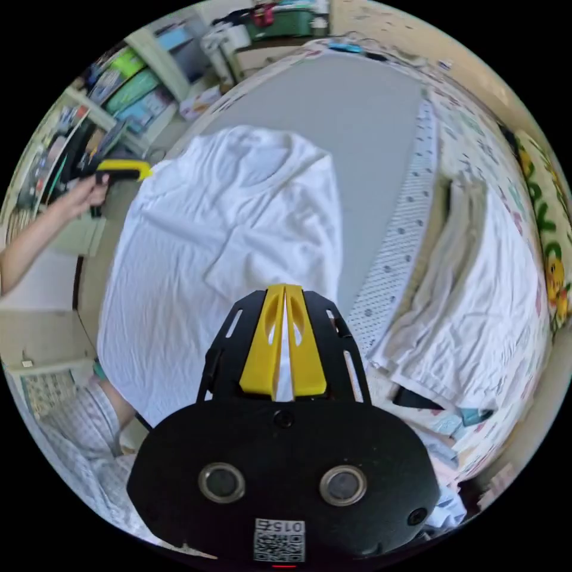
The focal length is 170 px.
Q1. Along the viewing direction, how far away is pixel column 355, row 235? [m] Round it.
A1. 0.27 metres from the camera.

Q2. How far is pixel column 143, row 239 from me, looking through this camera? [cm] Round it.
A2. Somewhere near 33 centimetres.

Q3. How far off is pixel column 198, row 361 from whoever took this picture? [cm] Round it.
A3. 29 centimetres, roughly.

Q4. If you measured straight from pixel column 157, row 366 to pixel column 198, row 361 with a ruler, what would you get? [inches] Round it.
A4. Just about 6 inches.

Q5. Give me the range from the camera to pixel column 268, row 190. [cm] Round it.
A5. Depth: 28 centimetres.

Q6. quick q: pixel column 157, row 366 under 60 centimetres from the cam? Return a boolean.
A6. True

